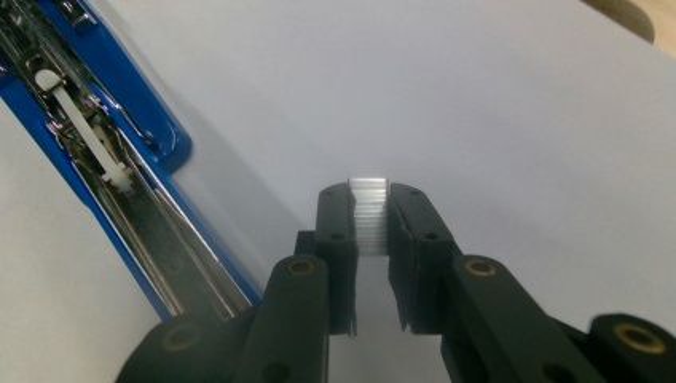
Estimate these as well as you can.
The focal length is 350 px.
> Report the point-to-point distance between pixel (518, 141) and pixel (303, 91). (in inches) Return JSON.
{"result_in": 3.8}
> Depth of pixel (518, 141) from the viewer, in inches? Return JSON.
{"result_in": 5.7}
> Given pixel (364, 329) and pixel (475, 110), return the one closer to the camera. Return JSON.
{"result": "pixel (364, 329)"}
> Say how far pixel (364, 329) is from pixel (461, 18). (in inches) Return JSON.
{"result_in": 5.8}
